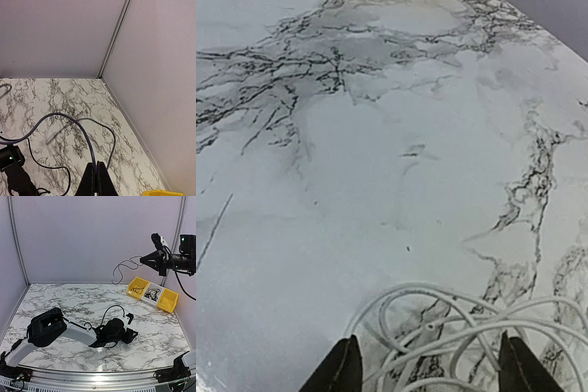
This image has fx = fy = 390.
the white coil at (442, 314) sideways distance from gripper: 0.5 centimeters right
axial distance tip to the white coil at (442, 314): 3.1 centimeters
